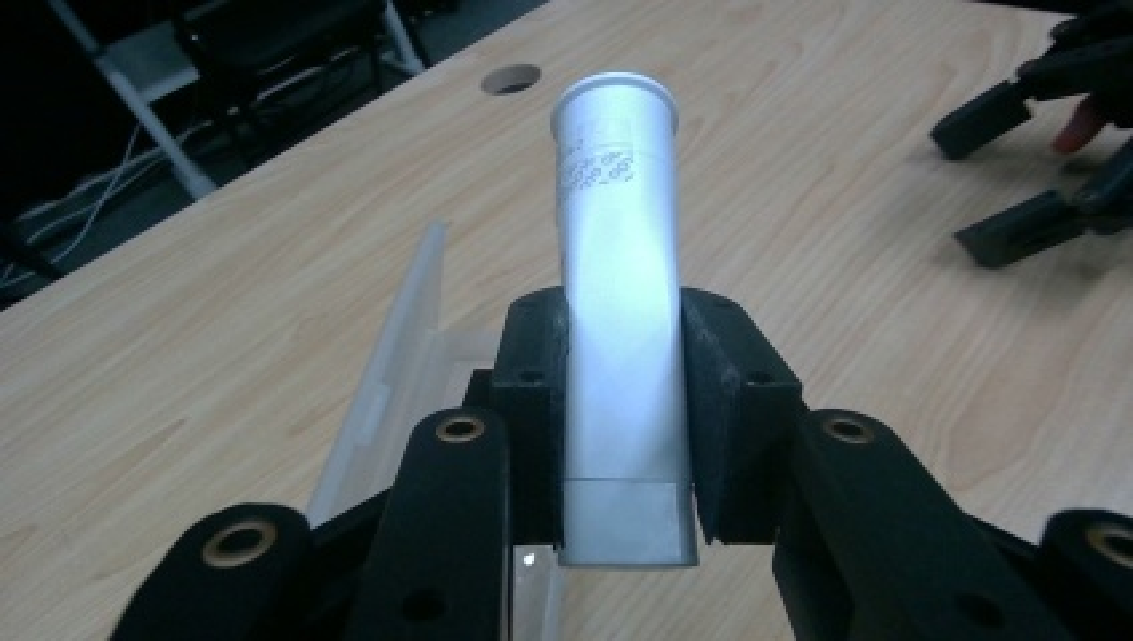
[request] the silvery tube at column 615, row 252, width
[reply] 1.9 centimetres
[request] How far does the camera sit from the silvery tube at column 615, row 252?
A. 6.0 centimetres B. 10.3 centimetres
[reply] B. 10.3 centimetres
